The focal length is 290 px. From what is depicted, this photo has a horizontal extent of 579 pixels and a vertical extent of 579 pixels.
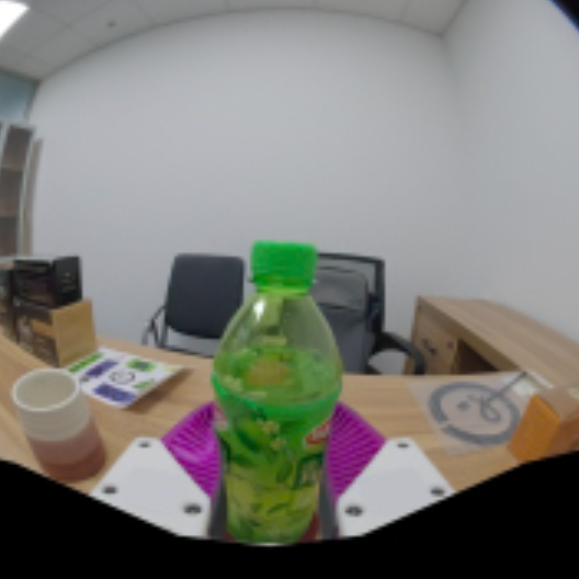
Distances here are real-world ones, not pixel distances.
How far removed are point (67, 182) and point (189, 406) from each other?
2.094m

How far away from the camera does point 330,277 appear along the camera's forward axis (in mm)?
1085

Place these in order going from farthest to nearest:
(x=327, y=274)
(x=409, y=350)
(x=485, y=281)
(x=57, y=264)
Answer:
(x=485, y=281) → (x=327, y=274) → (x=409, y=350) → (x=57, y=264)

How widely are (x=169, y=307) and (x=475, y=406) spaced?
4.417 feet

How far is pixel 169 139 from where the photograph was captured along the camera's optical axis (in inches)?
55.64

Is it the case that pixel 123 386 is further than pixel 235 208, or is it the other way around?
pixel 235 208

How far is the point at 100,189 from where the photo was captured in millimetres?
1490

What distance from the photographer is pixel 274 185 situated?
1.437m

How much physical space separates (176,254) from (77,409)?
4.856 feet

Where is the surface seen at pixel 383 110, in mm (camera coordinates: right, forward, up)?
(542, 1316, 995)

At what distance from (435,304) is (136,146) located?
1.821 meters

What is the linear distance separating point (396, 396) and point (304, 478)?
12.61 inches

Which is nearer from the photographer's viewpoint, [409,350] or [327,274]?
[409,350]

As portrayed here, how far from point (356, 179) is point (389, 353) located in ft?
3.117

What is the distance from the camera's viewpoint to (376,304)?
106.8 centimetres

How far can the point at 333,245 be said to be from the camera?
147.5 cm

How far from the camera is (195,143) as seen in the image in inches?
55.58

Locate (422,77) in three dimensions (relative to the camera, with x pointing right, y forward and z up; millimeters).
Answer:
(850, 1239, 1290)

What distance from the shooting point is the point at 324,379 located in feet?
0.312

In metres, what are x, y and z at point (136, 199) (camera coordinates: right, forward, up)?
(-0.912, 1.490, 0.544)

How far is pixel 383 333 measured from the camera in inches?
42.60

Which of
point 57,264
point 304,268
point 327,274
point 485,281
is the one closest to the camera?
point 304,268

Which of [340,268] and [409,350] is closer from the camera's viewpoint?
[409,350]
